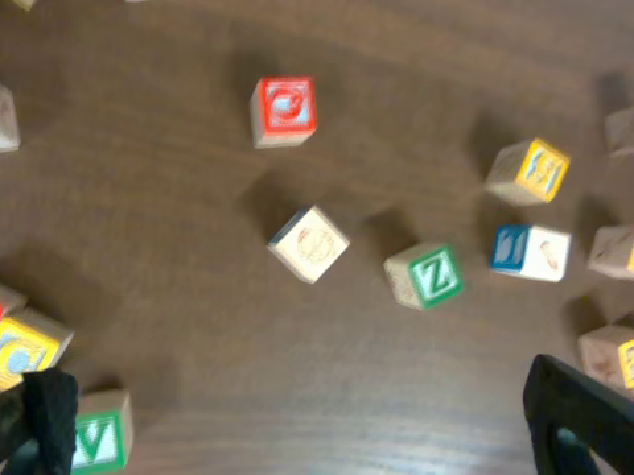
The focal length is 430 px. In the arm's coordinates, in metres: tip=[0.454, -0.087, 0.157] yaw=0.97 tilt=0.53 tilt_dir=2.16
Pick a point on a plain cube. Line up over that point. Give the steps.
Plain cube: pixel (308, 244)
Spot straight below the gripper: (225, 302)
Gap right in the picture ≈ 0.043 m
Gap up in the picture ≈ 0.035 m
Picture right, in the arm's axes = (cos(yaw), sin(yaw)) = (cos(0.97), sin(0.97)) = (0.565, 0.825)
Picture up, in the arm's axes = (-sin(yaw), cos(yaw)) = (-0.825, 0.565)
Move = gap right × picture right + gap up × picture up = 0.043 × (0.565, 0.825) + 0.035 × (-0.825, 0.565) = (-0.005, 0.055) m
New position = tip + move = (0.454, -0.087) + (-0.005, 0.055) = (0.449, -0.032) m
Length of the move = √((-0.005)² + 0.055²) = 0.055 m
Lined up before the move (within 0.02 m)? 0.055 ≥ 0.02, so no
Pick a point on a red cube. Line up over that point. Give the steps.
Red cube: pixel (285, 108)
Spot straight below the gripper: (225, 302)
Gap right in the picture ≈ 0.029 m
Gap up in the picture ≈ 0.110 m
Picture right, in the arm's axes = (cos(yaw), sin(yaw)) = (cos(0.97), sin(0.97)) = (0.565, 0.825)
Picture up, in the arm's axes = (-sin(yaw), cos(yaw)) = (-0.825, 0.565)
Move = gap right × picture right + gap up × picture up = 0.029 × (0.565, 0.825) + 0.110 × (-0.825, 0.565) = (-0.074, 0.086) m
New position = tip + move = (0.454, -0.087) + (-0.074, 0.086) = (0.380, -0.001) m
Length of the move = √((-0.074)² + 0.086²) = 0.113 m
Lined up before the move (within 0.02 m)? 0.113 ≥ 0.02, so no
